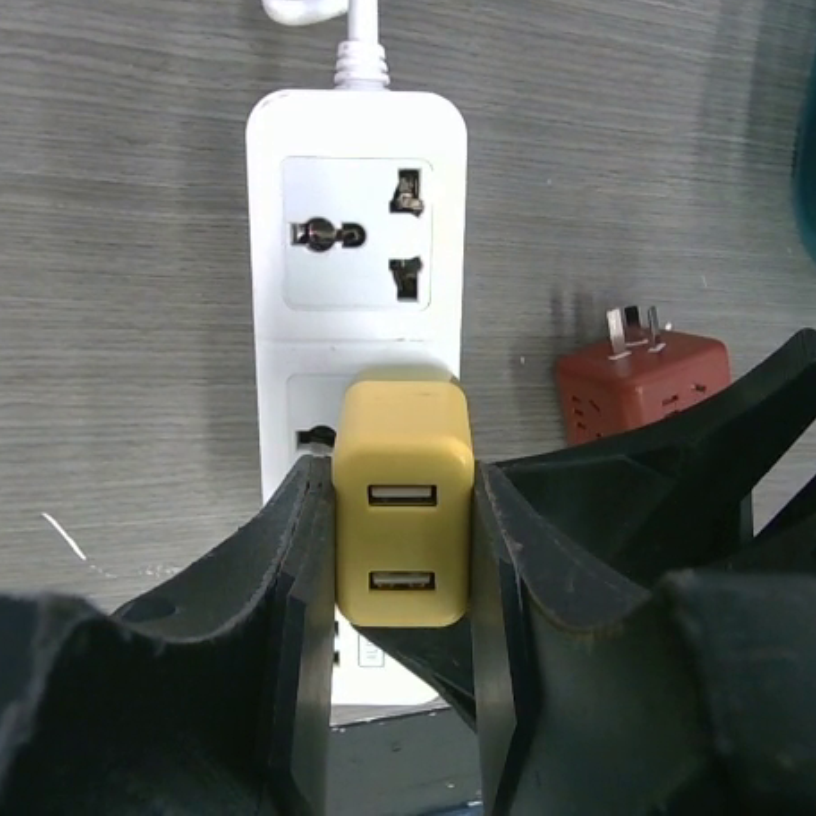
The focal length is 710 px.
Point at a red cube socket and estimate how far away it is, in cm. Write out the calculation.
Pixel: (625, 382)
Opposite edges: (556, 388), (720, 341)
Apparent size = √((720 - 556)² + (388 - 341)²) = 171 px
Actual size ≈ 7.1 cm
Depth = focal length × actual size / apparent size = 710 × 7.1 / 171 = 29.5 cm
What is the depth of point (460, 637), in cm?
16.7
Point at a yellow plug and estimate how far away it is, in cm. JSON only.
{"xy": [403, 453], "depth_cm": 12.3}
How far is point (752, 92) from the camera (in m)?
0.332
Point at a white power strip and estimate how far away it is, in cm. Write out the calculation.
Pixel: (355, 172)
Opposite edges: (253, 294), (462, 294)
Apparent size = 462 - 253 = 209 px
Actual size ≈ 4.7 cm
Depth = focal length × actual size / apparent size = 710 × 4.7 / 209 = 16.0 cm
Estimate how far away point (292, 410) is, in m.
0.164
